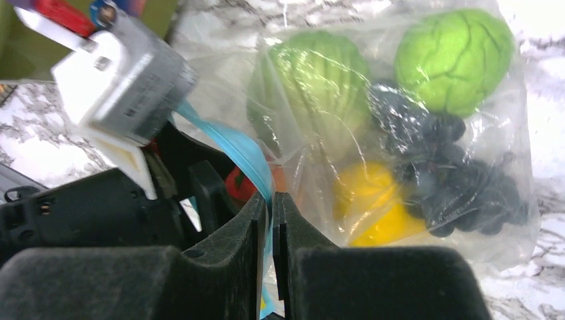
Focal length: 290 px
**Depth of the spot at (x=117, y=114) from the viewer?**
4.3 inches

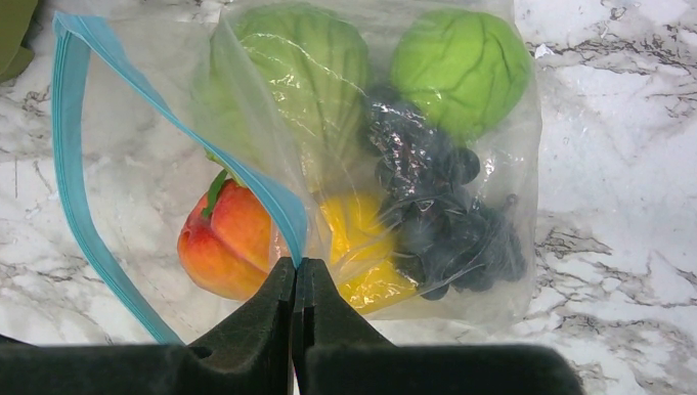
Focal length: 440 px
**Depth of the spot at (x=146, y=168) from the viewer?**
12.1 inches

